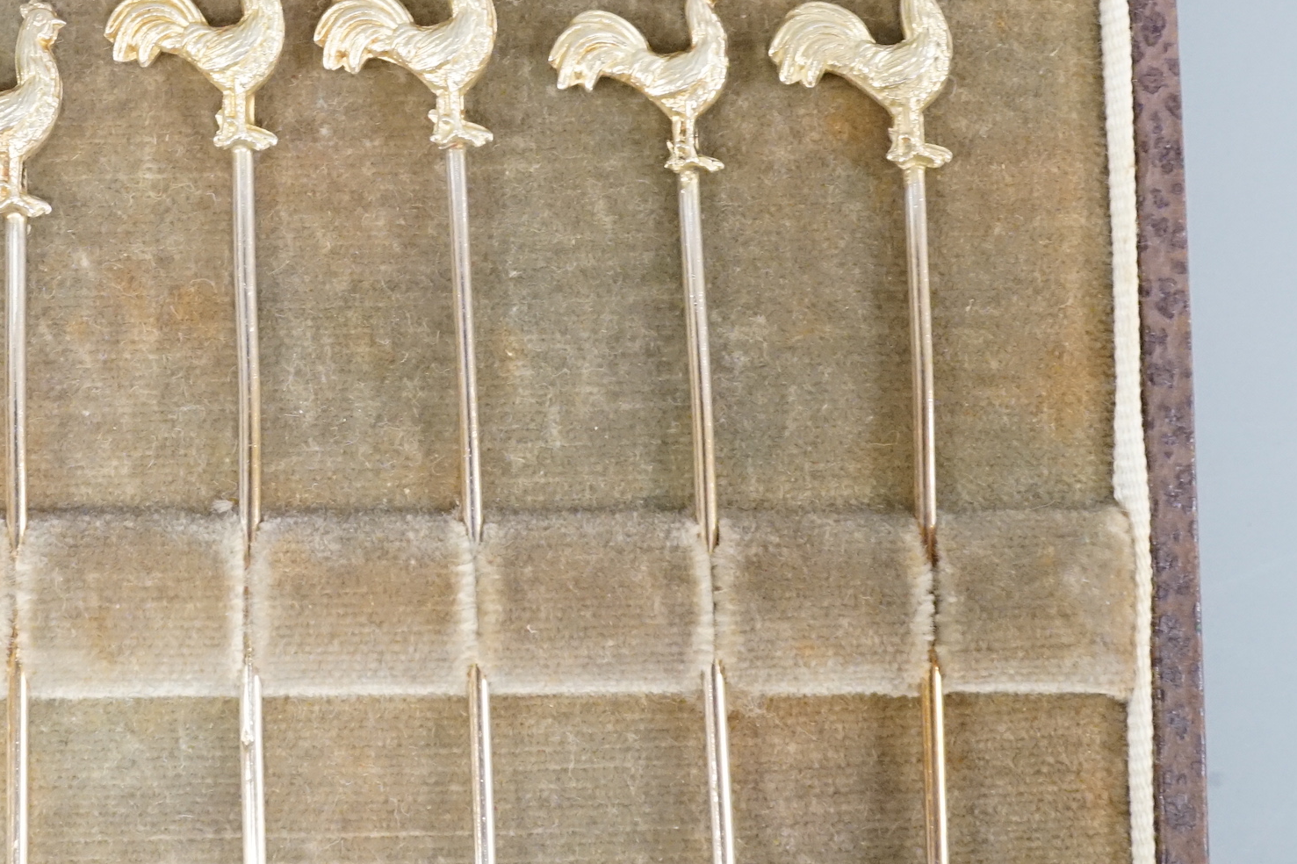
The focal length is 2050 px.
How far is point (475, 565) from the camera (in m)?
0.135
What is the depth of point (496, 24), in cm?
13.8
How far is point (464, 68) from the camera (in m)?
0.135
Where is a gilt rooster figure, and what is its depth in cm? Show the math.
Location: (880, 62)
Endpoints: (796, 5), (951, 152)
Apparent size = √((951 − 796)² + (152 − 5)²) = 214 px
Physical size ≈ 1.4 cm
Distance from the camera = focal length × physical size ÷ apparent size = 2050 × 1.4 ÷ 214 = 13.4 cm
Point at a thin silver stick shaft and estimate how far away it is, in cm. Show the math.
Location: (463, 341)
Endpoints: (455, 147), (475, 543)
Apparent size = √((475 − 455)² + (543 − 147)²) = 397 px
Physical size ≈ 2.6 cm
Distance from the camera = focal length × physical size ÷ apparent size = 2050 × 2.6 ÷ 397 = 13.4 cm
